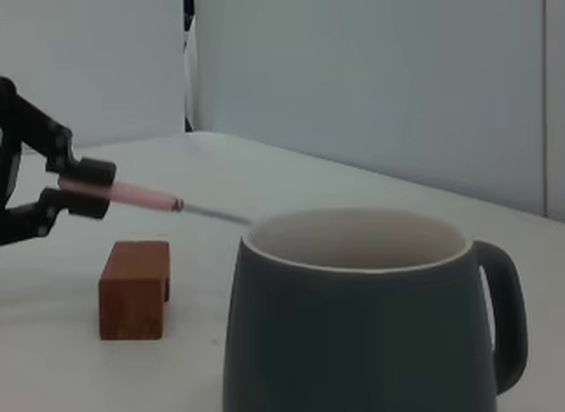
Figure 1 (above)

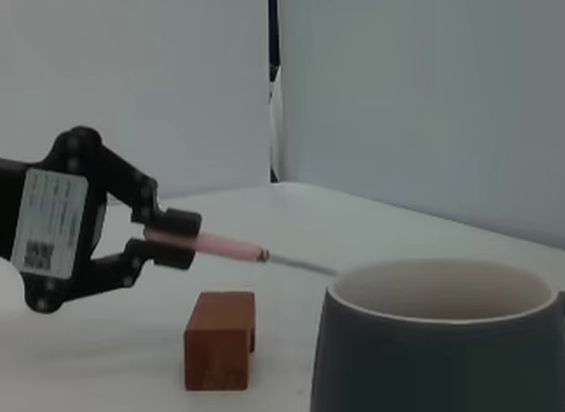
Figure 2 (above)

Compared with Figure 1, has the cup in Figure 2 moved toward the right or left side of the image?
right

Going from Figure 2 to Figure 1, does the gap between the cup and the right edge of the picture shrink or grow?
grow

